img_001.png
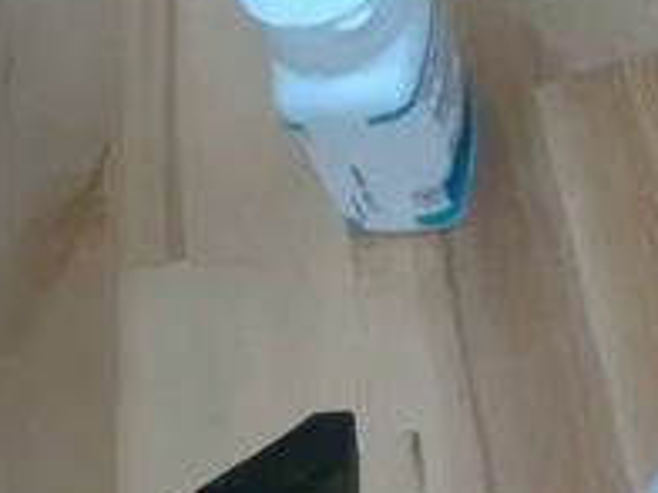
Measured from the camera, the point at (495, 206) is 30.1 centimetres away.
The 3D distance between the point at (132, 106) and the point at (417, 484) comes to 16.9 centimetres.
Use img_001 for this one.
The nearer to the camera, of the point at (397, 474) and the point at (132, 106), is the point at (397, 474).
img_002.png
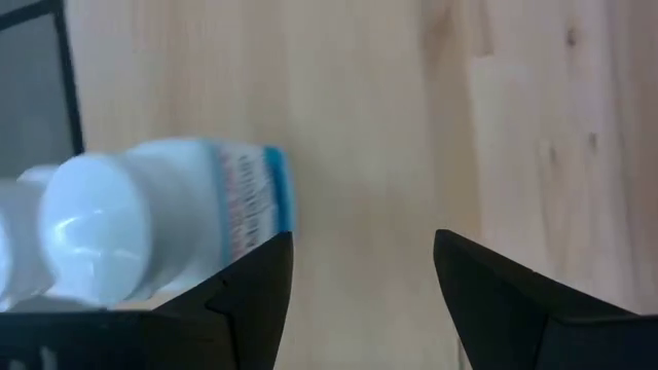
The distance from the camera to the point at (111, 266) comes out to 8.1 centimetres.
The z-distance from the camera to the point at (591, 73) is 23.7 centimetres.
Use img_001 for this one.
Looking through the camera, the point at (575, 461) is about 25.6 centimetres away.
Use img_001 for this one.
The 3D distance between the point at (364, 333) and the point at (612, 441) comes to 7.4 centimetres.
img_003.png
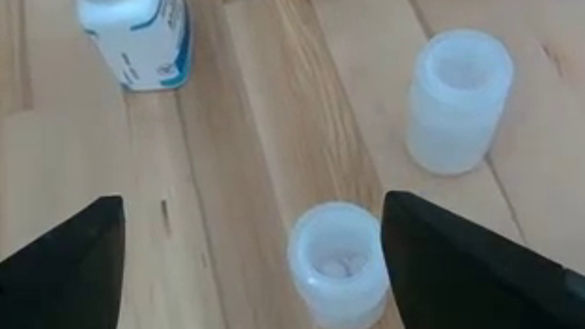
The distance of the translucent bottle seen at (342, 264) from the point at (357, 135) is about 9.3 centimetres.
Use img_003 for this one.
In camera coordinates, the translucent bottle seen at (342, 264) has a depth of 19.4 centimetres.
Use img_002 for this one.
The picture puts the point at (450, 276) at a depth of 9.3 centimetres.
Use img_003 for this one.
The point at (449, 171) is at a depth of 26.0 centimetres.
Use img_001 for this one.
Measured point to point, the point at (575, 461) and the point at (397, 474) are 4.4 centimetres apart.
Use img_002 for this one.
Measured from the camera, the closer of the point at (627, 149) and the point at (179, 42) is the point at (179, 42).
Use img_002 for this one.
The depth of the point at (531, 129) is 25.1 centimetres.
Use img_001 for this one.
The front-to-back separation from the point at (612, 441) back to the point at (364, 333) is 3.9 centimetres.
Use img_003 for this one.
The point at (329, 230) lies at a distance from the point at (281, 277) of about 6.4 centimetres.
